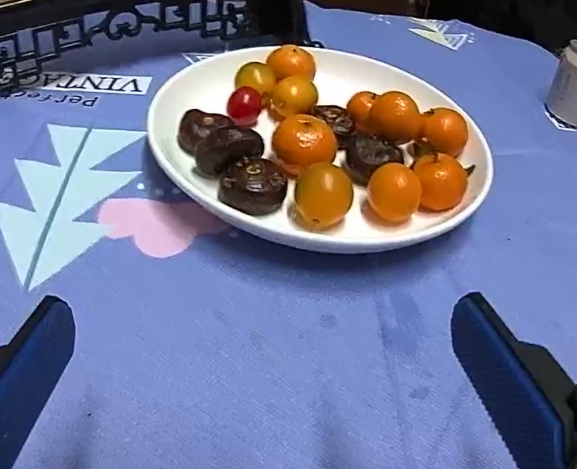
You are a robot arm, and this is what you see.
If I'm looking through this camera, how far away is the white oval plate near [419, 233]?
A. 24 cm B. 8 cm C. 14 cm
A.

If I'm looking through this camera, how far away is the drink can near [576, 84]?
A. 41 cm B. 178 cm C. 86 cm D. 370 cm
A.

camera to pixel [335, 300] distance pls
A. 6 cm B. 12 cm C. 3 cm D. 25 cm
D.

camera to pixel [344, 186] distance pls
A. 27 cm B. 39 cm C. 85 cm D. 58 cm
A.

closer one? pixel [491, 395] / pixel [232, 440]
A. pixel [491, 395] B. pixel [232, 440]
A.

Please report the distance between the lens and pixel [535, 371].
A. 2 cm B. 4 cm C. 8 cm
C.

